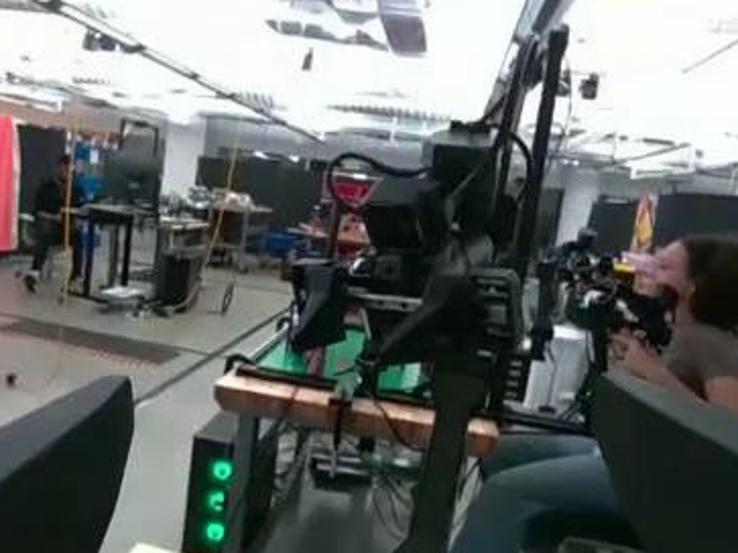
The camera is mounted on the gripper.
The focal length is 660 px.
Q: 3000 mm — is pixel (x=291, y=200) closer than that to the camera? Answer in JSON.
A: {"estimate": false}
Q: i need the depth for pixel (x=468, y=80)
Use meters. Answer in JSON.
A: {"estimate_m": 5.517}
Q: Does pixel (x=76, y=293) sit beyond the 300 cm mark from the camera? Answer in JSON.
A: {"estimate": true}
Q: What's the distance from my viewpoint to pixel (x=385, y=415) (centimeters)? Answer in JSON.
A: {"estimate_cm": 171.5}
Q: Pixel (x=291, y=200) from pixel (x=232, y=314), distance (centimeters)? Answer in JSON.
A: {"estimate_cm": 117.9}
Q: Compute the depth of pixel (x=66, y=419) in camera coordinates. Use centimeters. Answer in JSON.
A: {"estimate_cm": 8.2}
